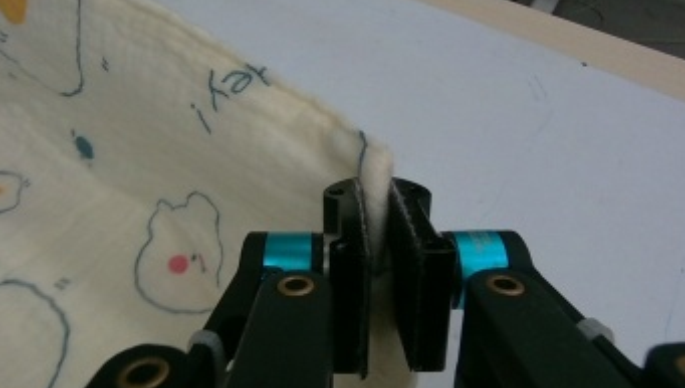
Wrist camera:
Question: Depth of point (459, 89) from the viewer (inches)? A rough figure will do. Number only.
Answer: 9

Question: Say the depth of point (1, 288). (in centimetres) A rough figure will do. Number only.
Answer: 16

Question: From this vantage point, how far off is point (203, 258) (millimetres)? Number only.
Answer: 163

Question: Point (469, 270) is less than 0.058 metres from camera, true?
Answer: No.

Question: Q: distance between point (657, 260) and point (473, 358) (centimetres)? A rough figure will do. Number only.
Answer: 14

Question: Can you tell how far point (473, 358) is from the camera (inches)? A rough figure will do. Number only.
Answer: 3

